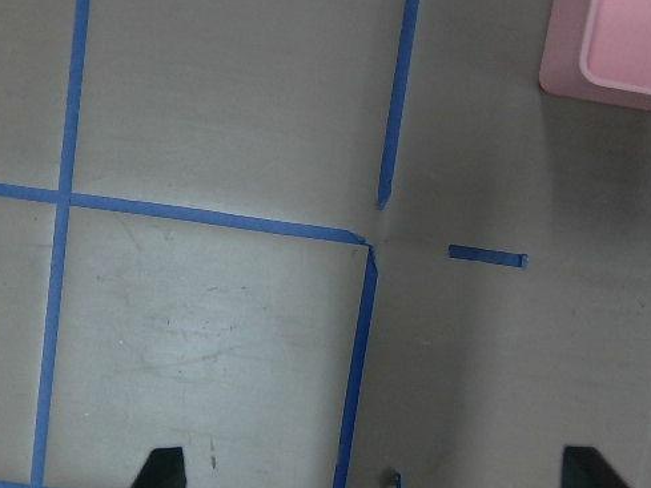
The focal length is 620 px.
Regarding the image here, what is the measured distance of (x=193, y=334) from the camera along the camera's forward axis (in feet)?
1.563

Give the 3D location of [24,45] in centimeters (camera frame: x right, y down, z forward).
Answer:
(-22.0, -14.5, 44.8)

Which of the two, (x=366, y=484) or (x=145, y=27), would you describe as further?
(x=366, y=484)

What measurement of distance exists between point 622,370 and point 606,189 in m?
0.142

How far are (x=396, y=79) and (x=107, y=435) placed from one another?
1.161ft

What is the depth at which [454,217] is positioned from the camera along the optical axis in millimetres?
463

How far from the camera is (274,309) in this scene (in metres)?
0.473

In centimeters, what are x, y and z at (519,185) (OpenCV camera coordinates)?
(14.6, -4.4, 46.0)

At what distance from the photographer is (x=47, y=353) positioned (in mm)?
480

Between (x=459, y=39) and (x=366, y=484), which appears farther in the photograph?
(x=366, y=484)

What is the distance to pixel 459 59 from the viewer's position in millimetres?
447

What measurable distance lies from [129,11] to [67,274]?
0.202 meters

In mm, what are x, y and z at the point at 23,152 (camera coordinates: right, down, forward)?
(-225, -68, 459)

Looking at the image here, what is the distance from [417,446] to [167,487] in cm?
38.7

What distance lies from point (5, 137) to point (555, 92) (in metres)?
0.404

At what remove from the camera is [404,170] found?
458mm

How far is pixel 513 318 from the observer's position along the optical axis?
0.473m

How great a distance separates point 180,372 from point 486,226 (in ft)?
0.855

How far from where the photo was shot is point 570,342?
0.476m

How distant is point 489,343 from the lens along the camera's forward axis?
47.6 centimetres
